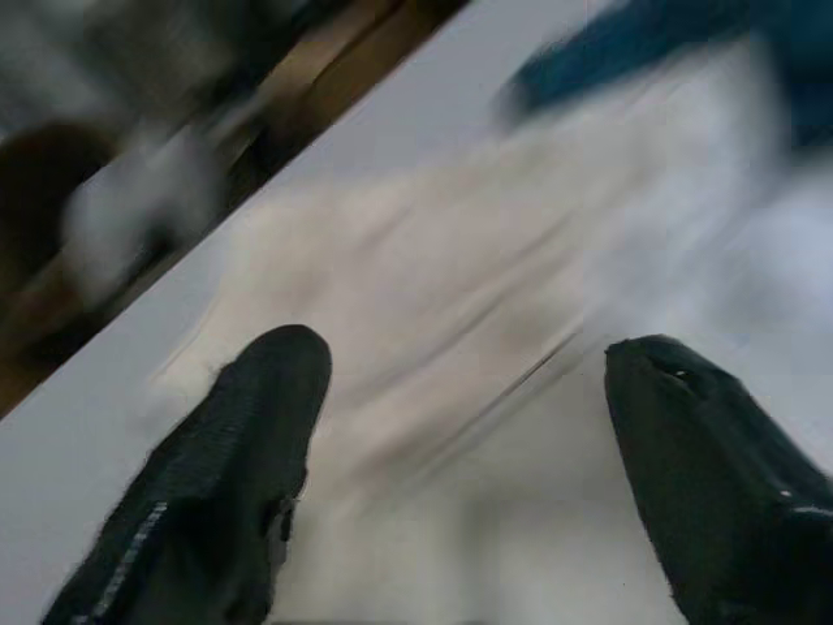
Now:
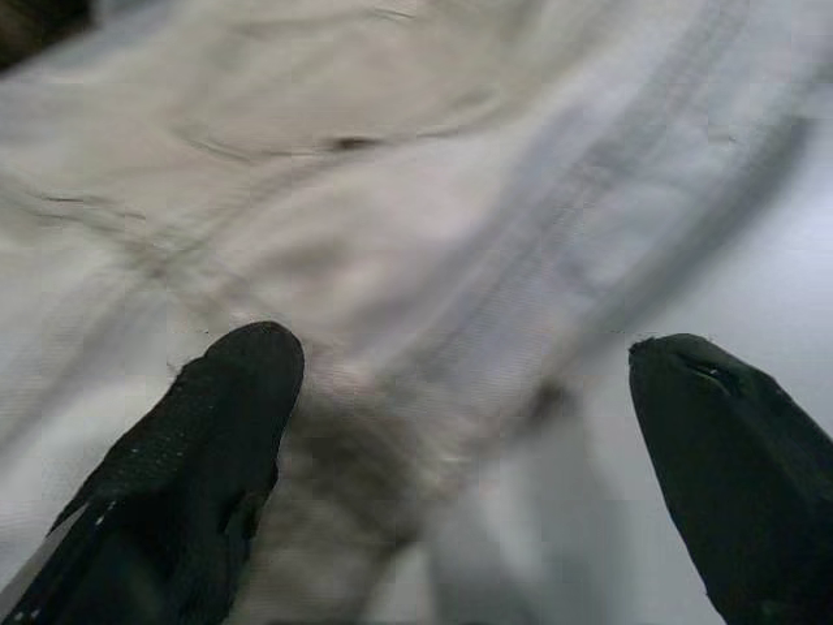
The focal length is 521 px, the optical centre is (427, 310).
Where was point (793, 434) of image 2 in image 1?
on the gripper
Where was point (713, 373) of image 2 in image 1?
on the gripper
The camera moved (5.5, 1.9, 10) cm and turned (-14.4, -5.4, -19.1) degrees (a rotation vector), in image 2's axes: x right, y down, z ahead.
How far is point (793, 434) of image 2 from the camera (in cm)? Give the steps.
In image 1: it moves with the camera, so can't triangulate
Depth ≈ 6.5 cm
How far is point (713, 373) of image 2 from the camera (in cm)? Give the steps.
In image 1: it moves with the camera, so can't triangulate
Depth ≈ 7.6 cm
